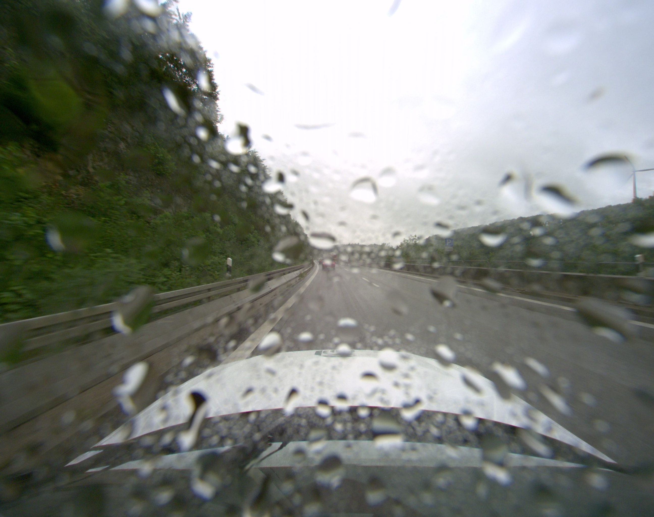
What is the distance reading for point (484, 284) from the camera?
12.0 m

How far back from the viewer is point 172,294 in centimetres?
465

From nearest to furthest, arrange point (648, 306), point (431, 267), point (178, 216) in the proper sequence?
point (648, 306)
point (178, 216)
point (431, 267)

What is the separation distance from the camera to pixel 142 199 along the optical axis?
1109cm

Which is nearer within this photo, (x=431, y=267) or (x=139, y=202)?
(x=139, y=202)

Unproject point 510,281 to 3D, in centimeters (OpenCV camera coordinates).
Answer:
(820, 111, 1123)

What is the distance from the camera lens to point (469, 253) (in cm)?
2634

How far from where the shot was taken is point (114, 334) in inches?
143

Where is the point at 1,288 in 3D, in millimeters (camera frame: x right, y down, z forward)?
(-5203, 495, 3860)

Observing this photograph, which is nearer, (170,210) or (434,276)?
(170,210)

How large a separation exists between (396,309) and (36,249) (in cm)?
821

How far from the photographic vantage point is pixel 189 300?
5.09 metres

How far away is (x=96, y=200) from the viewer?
7.93 metres

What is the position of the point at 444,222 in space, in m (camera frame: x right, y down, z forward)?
(8.20, -2.51, 17.76)

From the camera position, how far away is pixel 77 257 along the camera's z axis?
17.1 feet

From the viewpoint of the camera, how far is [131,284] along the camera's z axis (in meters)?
3.88

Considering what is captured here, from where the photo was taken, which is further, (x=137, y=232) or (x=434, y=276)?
(x=434, y=276)

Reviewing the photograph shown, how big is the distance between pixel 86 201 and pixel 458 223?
19408mm

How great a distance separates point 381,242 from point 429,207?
12872 mm

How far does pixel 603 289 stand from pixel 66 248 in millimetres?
13984

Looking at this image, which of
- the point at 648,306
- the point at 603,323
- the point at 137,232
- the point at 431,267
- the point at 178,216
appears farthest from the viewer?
the point at 431,267

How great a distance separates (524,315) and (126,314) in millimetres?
8382

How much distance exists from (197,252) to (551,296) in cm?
1346
